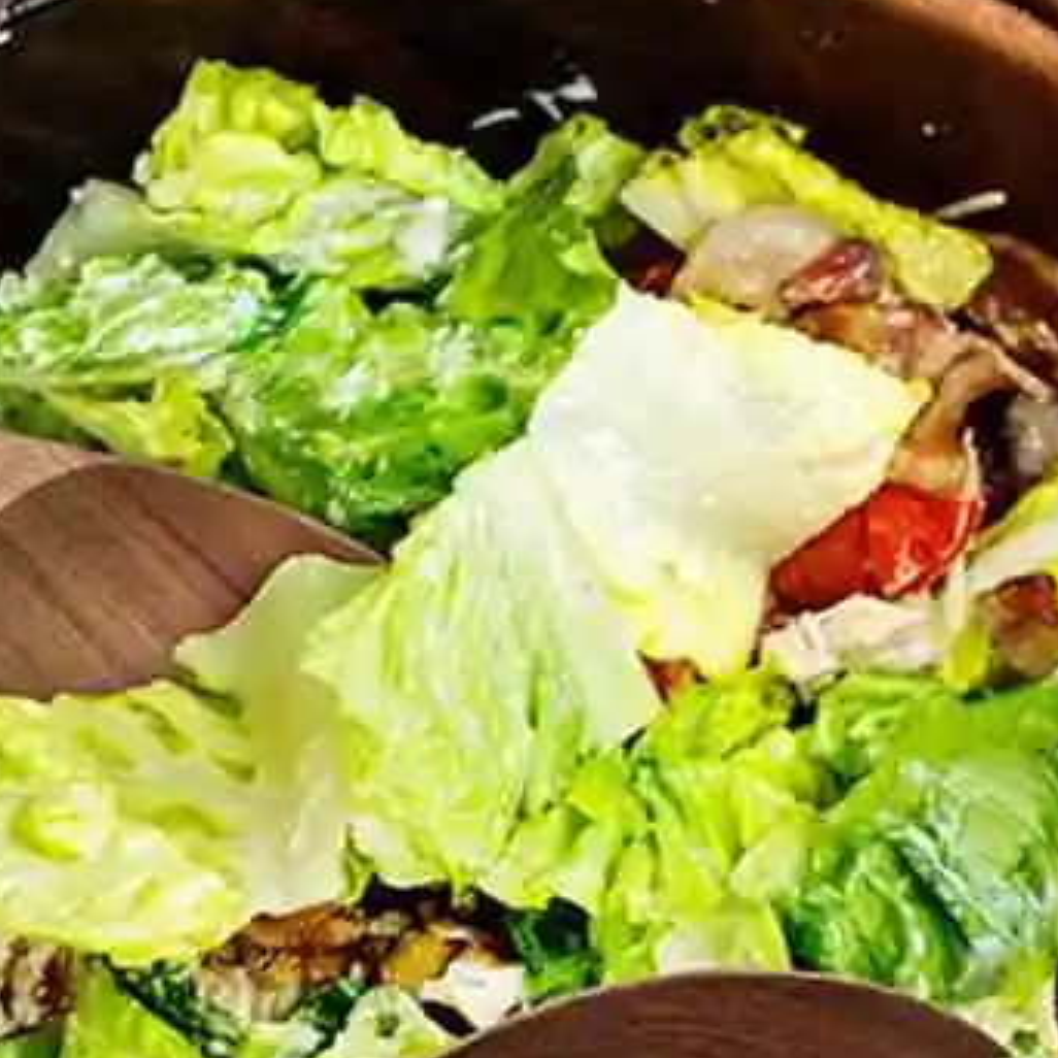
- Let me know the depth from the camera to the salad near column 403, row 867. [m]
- Roughly 0.744m.
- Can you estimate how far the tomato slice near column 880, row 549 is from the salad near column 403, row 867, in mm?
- The distance is about 85mm.
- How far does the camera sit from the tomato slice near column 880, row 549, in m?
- Looks like 0.774m.
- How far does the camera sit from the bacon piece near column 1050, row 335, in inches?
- I'd estimate 30.7in.
